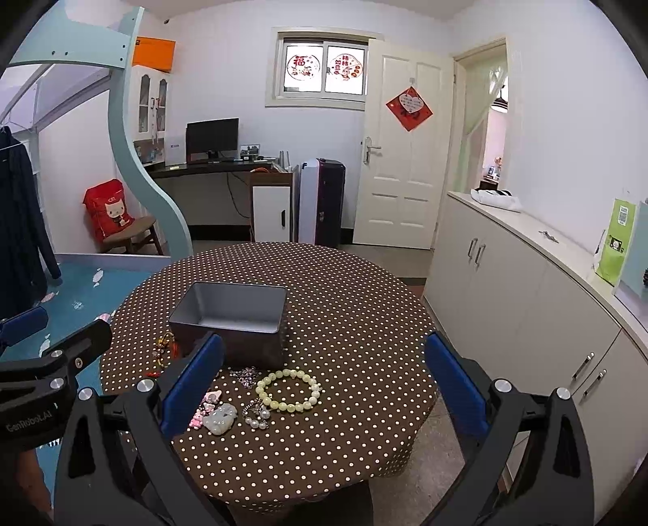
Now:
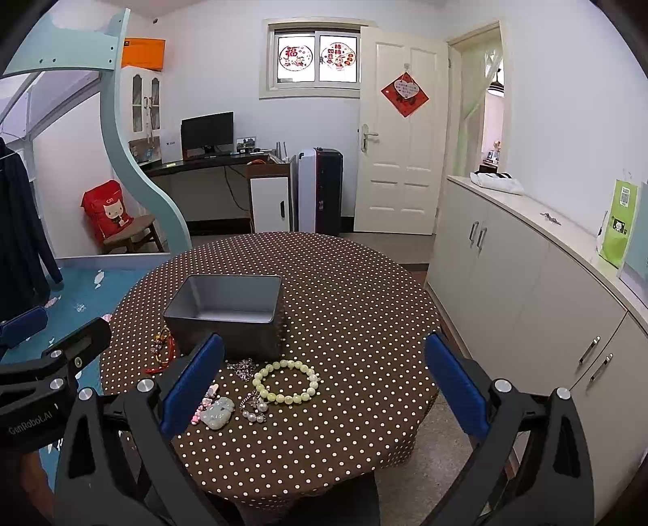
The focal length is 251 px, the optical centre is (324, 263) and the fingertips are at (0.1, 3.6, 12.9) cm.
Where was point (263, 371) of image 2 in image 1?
[266, 379]
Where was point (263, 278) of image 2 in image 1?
[268, 289]
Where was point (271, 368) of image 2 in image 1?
[274, 377]
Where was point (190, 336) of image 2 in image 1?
[193, 342]
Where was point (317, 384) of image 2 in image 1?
[319, 393]
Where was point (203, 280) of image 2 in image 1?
[208, 287]
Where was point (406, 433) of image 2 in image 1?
[404, 443]
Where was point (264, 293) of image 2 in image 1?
[269, 303]
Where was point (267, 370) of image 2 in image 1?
[270, 378]
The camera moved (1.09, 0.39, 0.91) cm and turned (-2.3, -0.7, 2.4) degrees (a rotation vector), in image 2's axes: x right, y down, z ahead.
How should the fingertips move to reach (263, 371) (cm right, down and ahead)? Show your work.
Match in image 1: (266, 379)
Lens distortion: small
With the camera's turn undone = (266, 379) rotated by (2.3, 0.7, -2.4) degrees = (275, 369)
Parallax in x = 275 − 263 = 12 px
Pixels from centre = 275 − 324 = -49 px
Depth = (focal length × move right − pixels from centre × move ahead) ÷ parallax = (251 × 1.09 − (-49) × 0.91) ÷ 12 = (273.59 − (-44.59)) ÷ 12 = 318.18 ÷ 12 = 26.5 cm
Right of the camera ≈ -7.0 cm
Down from the camera ≈ 12.5 cm
From the fingertips = (right, down, depth) − fingertips = (-7.0, 12.5, 26.5) − (0.1, 3.6, 12.9) = (-7.1, 8.9, 13.6) cm
Would the fingertips close on that exact spot? no
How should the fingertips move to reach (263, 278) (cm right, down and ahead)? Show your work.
Match in image 1: (268, 289)
Lens distortion: small
With the camera's turn undone = (268, 289) rotated by (2.3, 0.7, -2.4) degrees = (272, 281)
Parallax in x = 272 − 263 = 9 px, too small to triangulate
Estimated depth ≈ 33.4 cm
Right of the camera ≈ -8.3 cm
Down from the camera ≈ 2.0 cm
From the fingertips = (right, down, depth) − fingertips = (-8.3, 2.0, 33.4) − (0.1, 3.6, 12.9) = (-8.4, -1.6, 20.5) cm
Would the fingertips close on that exact spot? no
